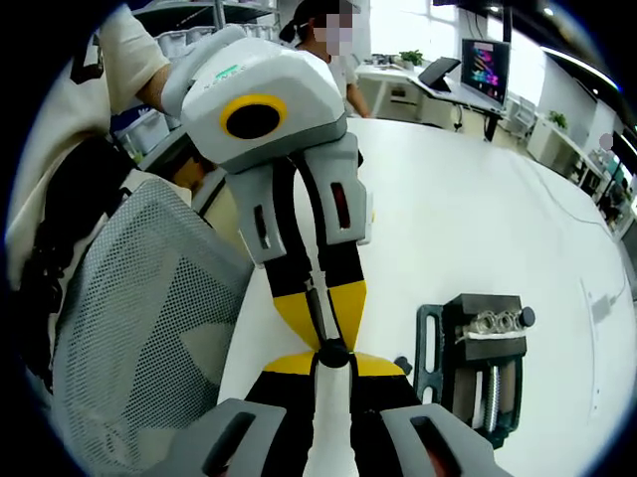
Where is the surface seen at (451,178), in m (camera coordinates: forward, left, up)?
(0.319, -0.222, 0.134)

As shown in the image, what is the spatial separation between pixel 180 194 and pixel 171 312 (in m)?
0.165

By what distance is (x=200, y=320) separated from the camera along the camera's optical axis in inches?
7.74

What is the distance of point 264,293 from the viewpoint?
0.719 feet

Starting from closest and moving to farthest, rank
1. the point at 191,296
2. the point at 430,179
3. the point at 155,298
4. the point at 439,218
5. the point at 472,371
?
the point at 472,371
the point at 155,298
the point at 191,296
the point at 439,218
the point at 430,179

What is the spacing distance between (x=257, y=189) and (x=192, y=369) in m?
0.211

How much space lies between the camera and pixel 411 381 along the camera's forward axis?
0.157 meters

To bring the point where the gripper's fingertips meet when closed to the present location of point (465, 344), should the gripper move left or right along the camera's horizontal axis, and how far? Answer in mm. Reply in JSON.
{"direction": "right", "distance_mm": 105}

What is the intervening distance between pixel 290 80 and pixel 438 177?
1.130ft

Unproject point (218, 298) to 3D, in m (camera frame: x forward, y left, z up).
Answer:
(0.218, 0.128, -0.054)

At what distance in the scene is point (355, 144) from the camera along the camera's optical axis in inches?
4.27

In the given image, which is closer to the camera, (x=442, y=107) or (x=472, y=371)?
(x=472, y=371)

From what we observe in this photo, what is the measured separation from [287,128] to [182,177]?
1581 mm

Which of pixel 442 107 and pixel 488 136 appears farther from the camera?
pixel 442 107

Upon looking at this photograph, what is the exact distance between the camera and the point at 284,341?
0.188m

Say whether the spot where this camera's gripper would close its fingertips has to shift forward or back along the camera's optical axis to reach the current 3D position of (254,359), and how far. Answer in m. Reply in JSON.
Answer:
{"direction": "forward", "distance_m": 0.053}

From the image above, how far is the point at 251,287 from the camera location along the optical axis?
0.738 feet

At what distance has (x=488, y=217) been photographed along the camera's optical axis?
10.40 inches

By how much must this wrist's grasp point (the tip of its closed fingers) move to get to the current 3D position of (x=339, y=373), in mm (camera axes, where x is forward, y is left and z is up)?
(43, -6, -47)

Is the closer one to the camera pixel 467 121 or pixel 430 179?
pixel 430 179

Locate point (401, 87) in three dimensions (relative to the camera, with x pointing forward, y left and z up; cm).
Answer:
(273.3, -129.0, 291.3)

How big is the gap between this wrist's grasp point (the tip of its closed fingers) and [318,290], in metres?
0.096

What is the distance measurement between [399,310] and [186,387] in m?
0.251

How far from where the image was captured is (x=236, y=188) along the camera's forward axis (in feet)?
0.385

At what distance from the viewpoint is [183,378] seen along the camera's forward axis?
161mm

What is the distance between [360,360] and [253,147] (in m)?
0.120

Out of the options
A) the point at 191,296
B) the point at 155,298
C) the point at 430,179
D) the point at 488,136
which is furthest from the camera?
the point at 488,136
